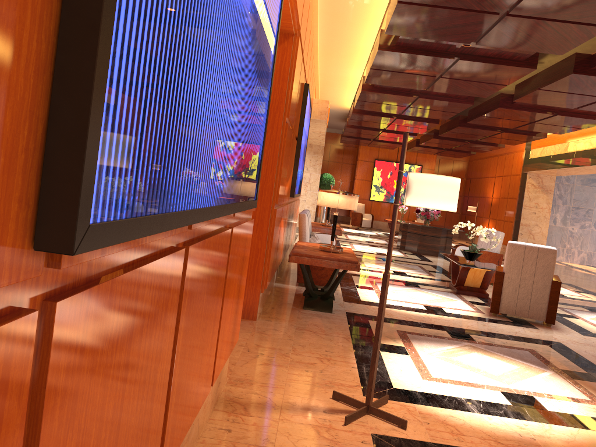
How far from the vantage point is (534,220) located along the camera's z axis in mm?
16715

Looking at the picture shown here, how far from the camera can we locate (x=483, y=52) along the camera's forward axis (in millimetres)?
6863

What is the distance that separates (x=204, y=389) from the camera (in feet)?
7.14

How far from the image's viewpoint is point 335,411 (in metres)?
3.00

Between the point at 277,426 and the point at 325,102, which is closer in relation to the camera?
the point at 277,426

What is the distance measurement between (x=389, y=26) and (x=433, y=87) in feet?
10.0

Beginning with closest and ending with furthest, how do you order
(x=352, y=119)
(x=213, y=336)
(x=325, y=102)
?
(x=213, y=336), (x=325, y=102), (x=352, y=119)

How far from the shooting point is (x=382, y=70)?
819 cm

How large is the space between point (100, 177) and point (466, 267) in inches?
284

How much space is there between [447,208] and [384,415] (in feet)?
4.06

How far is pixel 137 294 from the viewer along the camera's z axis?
1158mm

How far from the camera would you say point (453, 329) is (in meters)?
5.41

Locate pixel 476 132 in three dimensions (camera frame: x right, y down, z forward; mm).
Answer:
(4628, -1813, 13380)

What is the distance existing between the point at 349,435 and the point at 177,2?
2422 mm

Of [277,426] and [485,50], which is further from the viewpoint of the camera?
[485,50]

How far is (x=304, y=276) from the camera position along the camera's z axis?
18.0 feet

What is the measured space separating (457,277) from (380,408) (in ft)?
17.8

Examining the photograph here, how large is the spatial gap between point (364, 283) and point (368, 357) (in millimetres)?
3525

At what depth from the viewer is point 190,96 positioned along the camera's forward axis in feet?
3.88

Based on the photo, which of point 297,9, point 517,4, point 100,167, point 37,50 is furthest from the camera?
point 517,4

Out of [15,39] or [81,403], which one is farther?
[81,403]

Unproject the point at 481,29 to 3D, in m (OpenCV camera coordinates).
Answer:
(2.05, -1.93, 5.77)

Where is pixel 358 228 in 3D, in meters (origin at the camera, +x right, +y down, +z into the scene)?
(2.35, 1.00, 20.15)
